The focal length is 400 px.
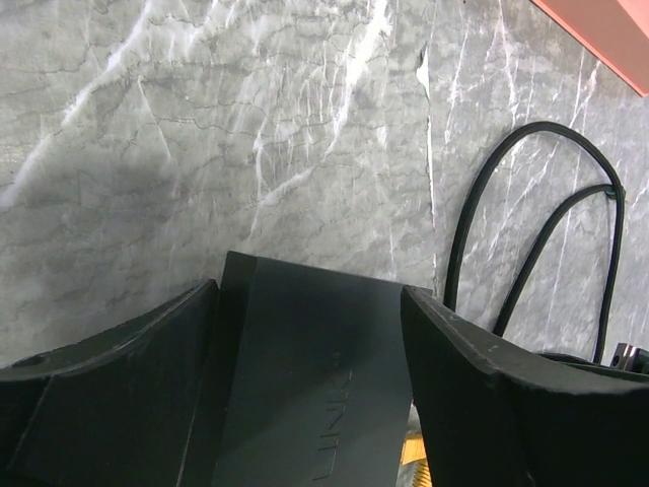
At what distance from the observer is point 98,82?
0.126 meters

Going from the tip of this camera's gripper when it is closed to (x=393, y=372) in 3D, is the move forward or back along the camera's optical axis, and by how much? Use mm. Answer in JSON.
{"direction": "forward", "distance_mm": 34}

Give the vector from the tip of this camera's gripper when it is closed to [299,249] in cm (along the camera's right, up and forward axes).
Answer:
(-0.5, 1.6, 2.8)

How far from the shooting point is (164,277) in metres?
0.143

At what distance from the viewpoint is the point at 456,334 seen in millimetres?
95

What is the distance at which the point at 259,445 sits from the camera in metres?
0.143

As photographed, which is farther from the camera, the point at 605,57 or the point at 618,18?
the point at 605,57

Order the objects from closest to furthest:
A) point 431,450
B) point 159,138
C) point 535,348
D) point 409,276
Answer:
point 431,450 < point 159,138 < point 409,276 < point 535,348

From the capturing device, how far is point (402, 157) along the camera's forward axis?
8.32 inches

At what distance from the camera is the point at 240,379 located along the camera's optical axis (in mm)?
136

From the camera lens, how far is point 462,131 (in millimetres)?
241

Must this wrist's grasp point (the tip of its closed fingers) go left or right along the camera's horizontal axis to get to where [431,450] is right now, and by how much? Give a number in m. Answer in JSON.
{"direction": "right", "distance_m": 0.035}

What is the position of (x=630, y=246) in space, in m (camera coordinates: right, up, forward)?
(0.350, 0.000, 0.447)

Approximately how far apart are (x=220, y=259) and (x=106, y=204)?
0.145 ft

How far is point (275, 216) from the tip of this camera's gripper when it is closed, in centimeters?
3.8

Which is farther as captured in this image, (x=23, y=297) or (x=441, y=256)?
(x=441, y=256)

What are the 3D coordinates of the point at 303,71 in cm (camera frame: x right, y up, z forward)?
(-0.8, 7.5, 17.0)

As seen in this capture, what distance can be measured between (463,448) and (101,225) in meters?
0.123

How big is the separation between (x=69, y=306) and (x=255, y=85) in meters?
0.104

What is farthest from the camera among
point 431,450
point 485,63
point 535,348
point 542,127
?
point 535,348

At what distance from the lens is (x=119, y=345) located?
0.086m

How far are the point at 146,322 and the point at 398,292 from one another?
0.366ft

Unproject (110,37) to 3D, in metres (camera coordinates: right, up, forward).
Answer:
(-0.069, 0.067, 0.126)

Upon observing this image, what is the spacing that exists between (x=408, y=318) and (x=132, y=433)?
0.086m

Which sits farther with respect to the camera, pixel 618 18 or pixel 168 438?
pixel 618 18

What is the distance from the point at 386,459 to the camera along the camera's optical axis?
18.6cm

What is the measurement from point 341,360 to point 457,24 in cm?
20.2
